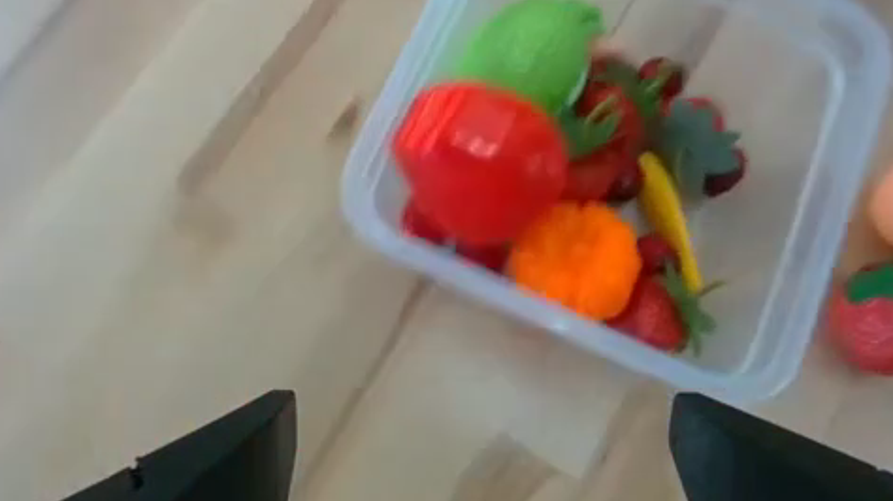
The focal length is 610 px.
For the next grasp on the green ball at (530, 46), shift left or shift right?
right
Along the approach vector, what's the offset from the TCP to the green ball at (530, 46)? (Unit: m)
0.168 metres
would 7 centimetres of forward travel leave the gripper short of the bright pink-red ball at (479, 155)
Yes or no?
yes
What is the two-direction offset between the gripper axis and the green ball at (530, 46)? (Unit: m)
0.029 metres to the right / 0.073 metres up
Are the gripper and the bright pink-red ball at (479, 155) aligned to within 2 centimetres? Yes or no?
no
